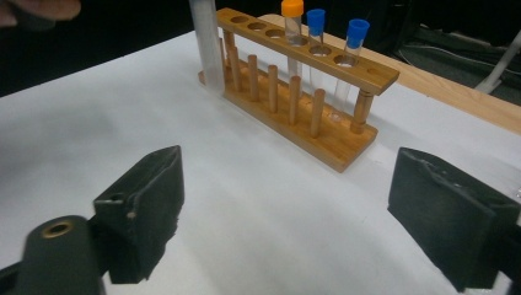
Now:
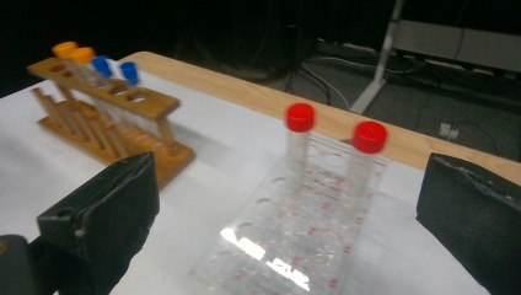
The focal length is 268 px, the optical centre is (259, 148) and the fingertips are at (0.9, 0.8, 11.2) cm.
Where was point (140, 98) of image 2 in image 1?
[346, 64]
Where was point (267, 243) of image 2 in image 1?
out of view
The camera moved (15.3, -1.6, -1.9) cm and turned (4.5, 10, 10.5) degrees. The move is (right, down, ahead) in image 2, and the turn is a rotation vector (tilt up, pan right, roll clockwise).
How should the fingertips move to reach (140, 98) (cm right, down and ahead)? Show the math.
Match in image 1: (346, 64)
Lens distortion: small
Corrected for the turn = (346, 64) rotated by (-4.5, -10, -10.5) degrees = (282, 80)
Shift in x = 282 - 140 = 142 px
Pixels from centre = 282 - 259 = 23 px
Depth = (focal length × move right - pixels from centre × move ahead) / shift = (268 × 15.3 - 23 × (-1.9)) / 142 = (4100.4 - (-43.7)) / 142 = 4144.1 / 142 = 29.2 cm
Right of the camera = (x - centre x) × depth / focal length = (140 - 259) × 29.2 / 268 = -13.0 cm
Down from the camera = (y - centre y) × depth / focal length = (98 - 148) × 29.2 / 268 = -5.4 cm
Offset = (right, down, depth) - fingertips = (-13.0, -5.4, 29.2) - (0.9, 0.8, 11.2) = (-13.9, -6.2, 18.0) cm
Between the fingers? no
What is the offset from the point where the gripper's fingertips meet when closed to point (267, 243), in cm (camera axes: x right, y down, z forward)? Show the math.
Match in image 1: out of view, so can't triangulate
Depth ≈ 17.4 cm
Right of the camera = (x - centre x) × depth / focal length = (267 - 259) × 17.4 / 268 = 0.5 cm
Down from the camera = (y - centre y) × depth / focal length = (243 - 148) × 17.4 / 268 = 6.2 cm
Offset = (right, down, depth) - fingertips = (0.5, 6.2, 17.4) - (0.9, 0.8, 11.2) = (-0.4, 5.4, 6.2) cm
Between the fingers? no
